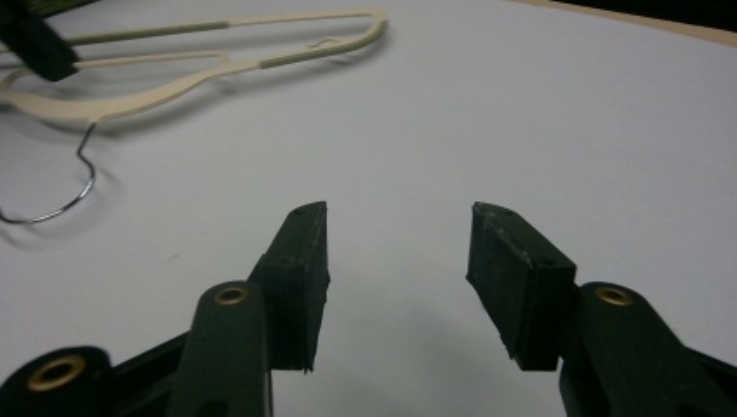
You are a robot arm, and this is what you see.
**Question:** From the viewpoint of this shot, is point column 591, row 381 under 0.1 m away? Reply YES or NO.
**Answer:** YES

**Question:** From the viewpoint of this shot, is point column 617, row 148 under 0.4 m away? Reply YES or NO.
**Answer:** YES

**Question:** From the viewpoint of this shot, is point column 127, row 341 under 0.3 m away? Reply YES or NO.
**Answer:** YES

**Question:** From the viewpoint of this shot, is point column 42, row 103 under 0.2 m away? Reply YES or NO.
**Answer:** NO

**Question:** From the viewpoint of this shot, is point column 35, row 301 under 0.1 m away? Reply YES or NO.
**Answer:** NO

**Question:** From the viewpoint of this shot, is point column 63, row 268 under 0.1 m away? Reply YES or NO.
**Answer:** NO

